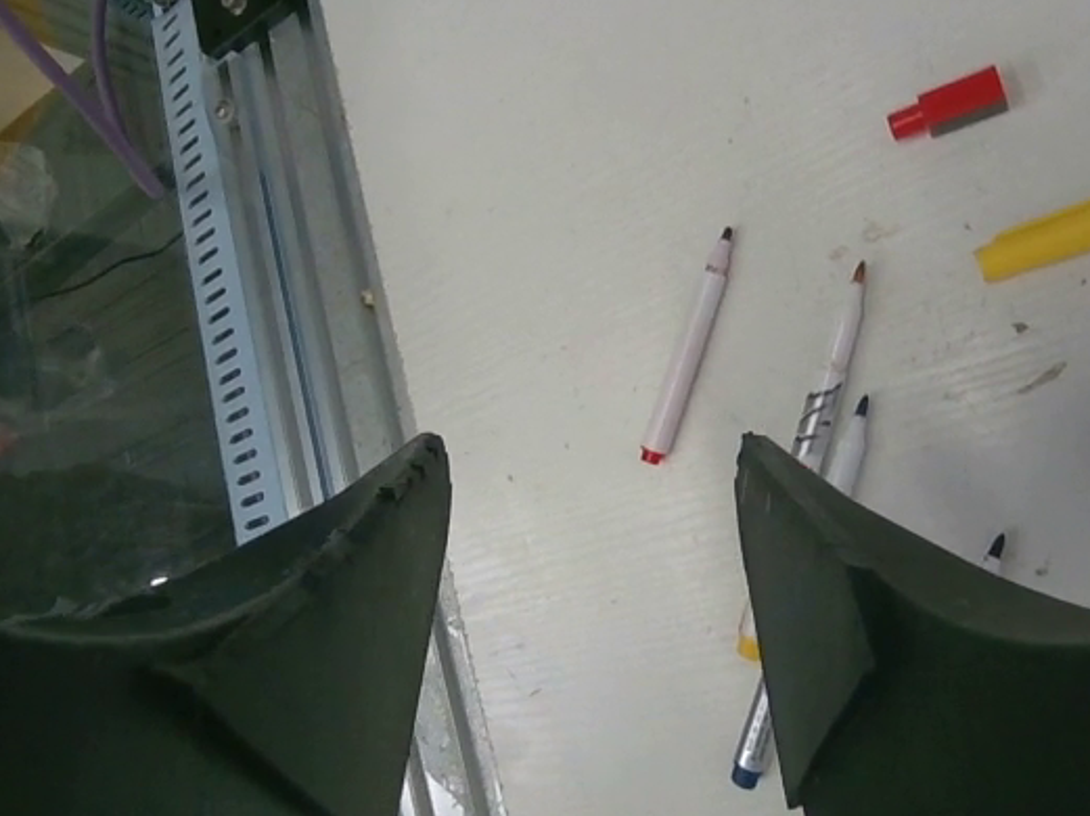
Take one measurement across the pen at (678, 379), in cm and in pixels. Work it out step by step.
Real span ≈ 8.7 cm
Edges: (651, 463), (729, 229)
Span in the image = √((729 - 651)² + (463 - 229)²) = 247 px
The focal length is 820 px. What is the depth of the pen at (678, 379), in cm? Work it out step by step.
Distance from the camera = focal length × real span / span in the image = 820 × 8.7 / 247 = 28.9 cm
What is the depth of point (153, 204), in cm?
45.6
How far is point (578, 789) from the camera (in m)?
0.304
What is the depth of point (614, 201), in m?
0.312
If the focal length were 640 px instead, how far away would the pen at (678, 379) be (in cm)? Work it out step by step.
Distance from the camera = focal length × real span / span in the image = 640 × 8.7 / 247 = 22.5 cm
